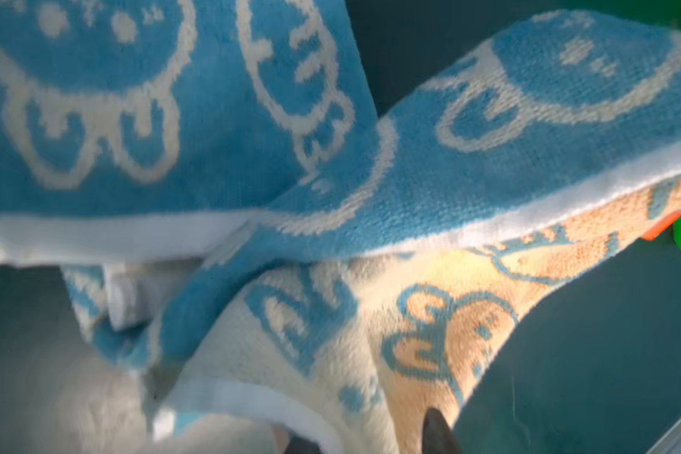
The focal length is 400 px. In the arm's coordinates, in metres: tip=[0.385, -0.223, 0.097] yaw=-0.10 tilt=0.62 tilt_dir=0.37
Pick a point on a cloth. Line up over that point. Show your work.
Cloth: pixel (110, 43)
Going straight down, the gripper lands at: (370, 404)
Offset right in the picture: about -0.043 m
Offset up in the picture: about 0.081 m
Picture right, in the arm's axes = (cos(yaw), sin(yaw)) = (cos(-0.10), sin(-0.10)) = (0.995, -0.100)
Picture up, in the arm's axes = (-sin(yaw), cos(yaw)) = (0.100, 0.995)
Move = offset right * picture right + offset up * picture up = -0.043 * (0.995, -0.100) + 0.081 * (0.100, 0.995) = (-0.035, 0.085) m
Target = tip + move = (0.385, -0.223) + (-0.035, 0.085) = (0.350, -0.138) m
Distance to move = sqrt((-0.035)^2 + 0.085^2) = 0.092 m
Lined up already (within 0.02 m)? 0.092 >= 0.02, so no
